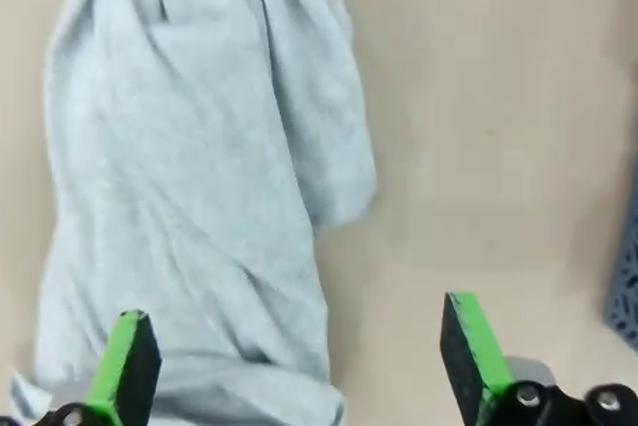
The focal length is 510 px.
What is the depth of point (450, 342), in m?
0.128
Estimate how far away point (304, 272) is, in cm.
21.7
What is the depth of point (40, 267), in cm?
22.7
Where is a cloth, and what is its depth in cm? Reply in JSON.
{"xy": [207, 135], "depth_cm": 18.1}
